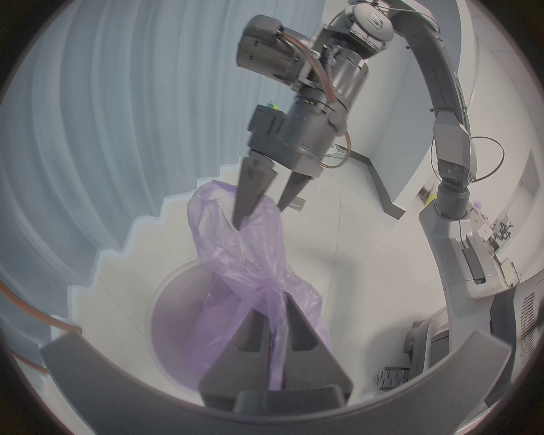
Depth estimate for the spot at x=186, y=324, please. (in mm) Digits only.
227
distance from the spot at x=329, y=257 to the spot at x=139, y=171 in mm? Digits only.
796
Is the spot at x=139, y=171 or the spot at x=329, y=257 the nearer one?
spot at x=139, y=171
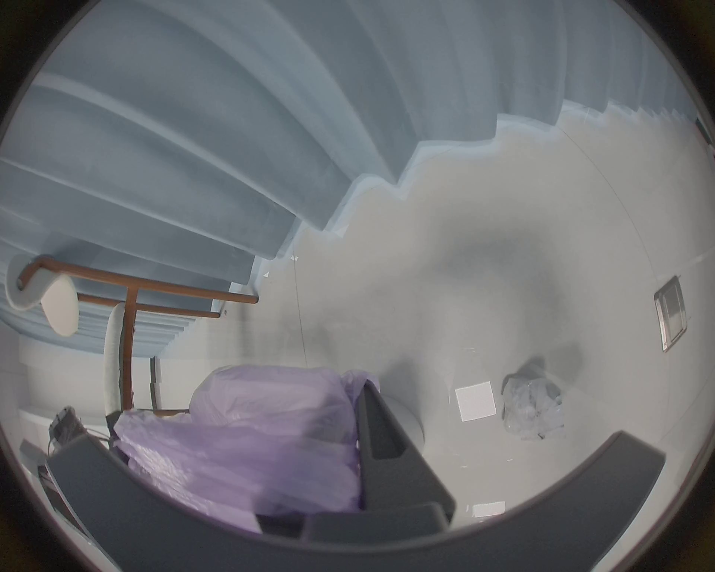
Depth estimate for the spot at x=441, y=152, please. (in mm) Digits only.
374
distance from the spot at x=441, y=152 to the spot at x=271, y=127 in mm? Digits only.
369
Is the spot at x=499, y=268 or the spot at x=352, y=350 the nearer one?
spot at x=499, y=268
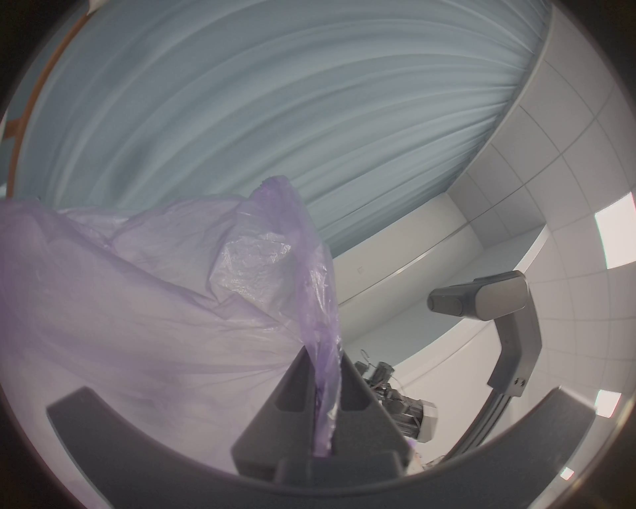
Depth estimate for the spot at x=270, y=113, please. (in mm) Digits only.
437
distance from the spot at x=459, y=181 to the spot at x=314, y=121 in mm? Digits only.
2287
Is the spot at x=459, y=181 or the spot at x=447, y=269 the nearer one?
spot at x=459, y=181
